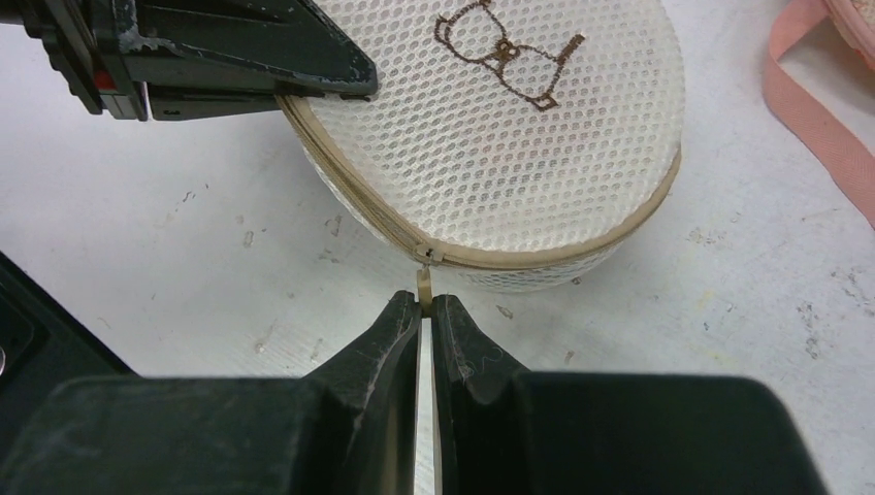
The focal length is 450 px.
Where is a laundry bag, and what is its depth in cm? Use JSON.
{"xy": [503, 162], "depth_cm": 15.8}
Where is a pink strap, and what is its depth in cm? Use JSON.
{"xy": [843, 154], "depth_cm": 25.0}
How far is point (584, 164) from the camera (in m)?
0.157
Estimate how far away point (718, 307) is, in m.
0.242
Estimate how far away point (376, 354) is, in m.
0.090
